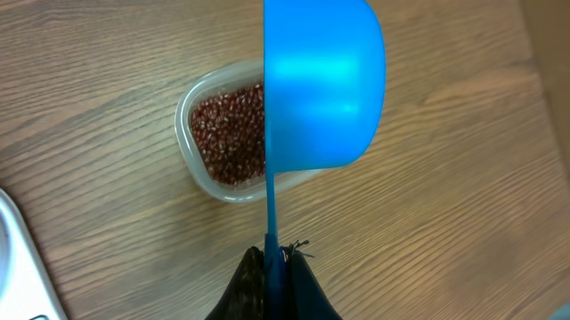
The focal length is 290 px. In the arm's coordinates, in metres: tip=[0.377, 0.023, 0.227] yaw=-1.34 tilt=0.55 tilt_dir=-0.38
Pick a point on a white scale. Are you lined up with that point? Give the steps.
White scale: pixel (28, 297)
Spot straight below the gripper: (220, 201)
Error right in the image ≈ -0.153 m
Error up in the image ≈ -0.083 m
Image right, in the arm's axes = (cos(yaw), sin(yaw)) = (cos(-1.34), sin(-1.34)) = (0.229, -0.973)
Image up, in the arm's axes = (-sin(yaw), cos(yaw)) = (0.973, 0.229)
Move = error right × image right + error up × image up = -0.153 × (0.229, -0.973) + (-0.083) × (0.973, 0.229) = (-0.116, 0.130) m
Target = tip + move = (0.377, 0.023) + (-0.116, 0.130) = (0.261, 0.153) m
Distance to move = √((-0.116)² + 0.130²) = 0.174 m
Lined up (within 0.02 m)? 0.174 ≥ 0.02, so no
